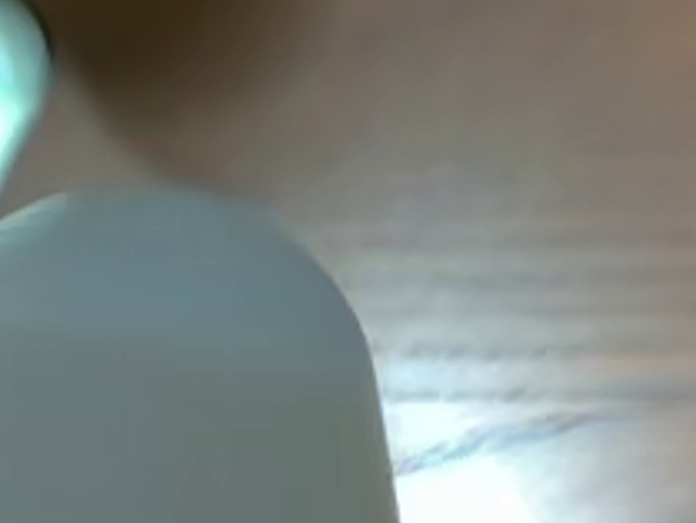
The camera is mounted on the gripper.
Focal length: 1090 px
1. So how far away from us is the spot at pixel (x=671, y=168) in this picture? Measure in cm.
21.3 cm
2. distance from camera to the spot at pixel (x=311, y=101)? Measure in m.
0.207 m
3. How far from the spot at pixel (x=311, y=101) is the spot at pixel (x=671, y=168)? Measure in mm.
72 mm
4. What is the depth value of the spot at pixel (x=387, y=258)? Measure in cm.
21.7 cm
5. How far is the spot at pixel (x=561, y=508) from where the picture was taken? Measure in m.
0.237 m
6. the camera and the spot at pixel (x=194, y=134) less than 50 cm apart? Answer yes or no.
yes
